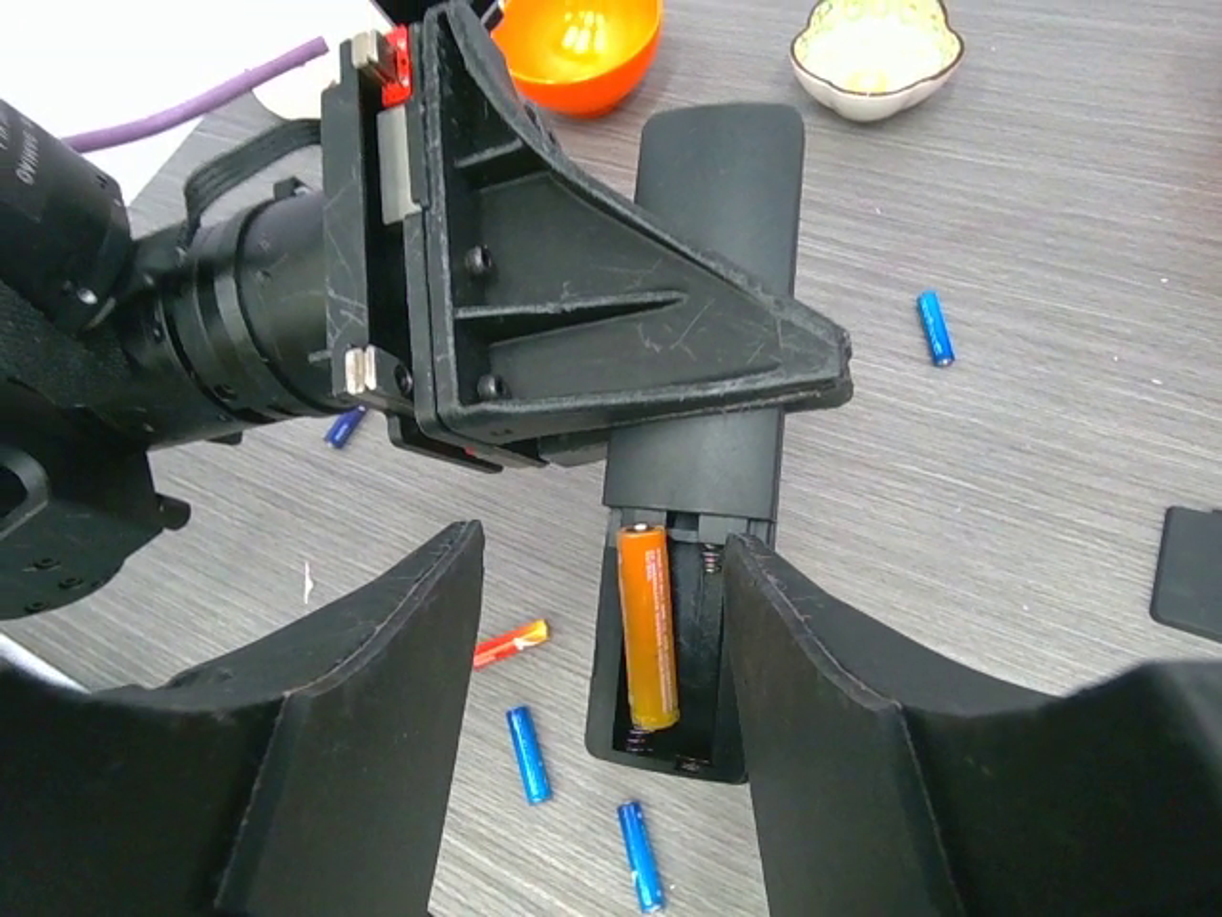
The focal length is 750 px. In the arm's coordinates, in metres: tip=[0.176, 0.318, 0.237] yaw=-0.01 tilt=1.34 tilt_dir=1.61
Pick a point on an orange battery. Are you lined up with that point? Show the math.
Orange battery: at (642, 543)
Spot straight below the gripper: (609, 562)
Gap right in the image ≈ 0.007 m
Gap up in the image ≈ 0.003 m
Image right, in the arm's axes = (cos(yaw), sin(yaw)) = (cos(-0.01), sin(-0.01)) = (1.000, -0.010)
Image up, in the arm's axes = (-sin(yaw), cos(yaw)) = (0.010, 1.000)
Move = gap right × image right + gap up × image up = 0.007 × (1.000, -0.010) + 0.003 × (0.010, 1.000) = (0.007, 0.003) m
Goal = tip + move = (0.176, 0.318) + (0.007, 0.003) = (0.183, 0.321) m
Distance to move = √(0.007² + 0.003²) = 0.008 m
Lined up (within 0.02 m)? 0.008 < 0.02, so yes
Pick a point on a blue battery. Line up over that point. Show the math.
Blue battery: at (537, 788)
Spot straight below the gripper: (609, 562)
Gap right in the image ≈ -0.076 m
Gap up in the image ≈ -0.034 m
Image right, in the arm's axes = (cos(yaw), sin(yaw)) = (cos(-0.01), sin(-0.01)) = (1.000, -0.010)
Image up, in the arm's axes = (-sin(yaw), cos(yaw)) = (0.010, 1.000)
Move = gap right × image right + gap up × image up = -0.076 × (1.000, -0.010) + (-0.034) × (0.010, 1.000) = (-0.076, -0.033) m
Goal = tip + move = (0.176, 0.318) + (-0.076, -0.033) = (0.100, 0.285) m
Distance to move = √((-0.076)² + (-0.033)²) = 0.083 m
Lined up already (within 0.02 m)? 0.083 ≥ 0.02, so no
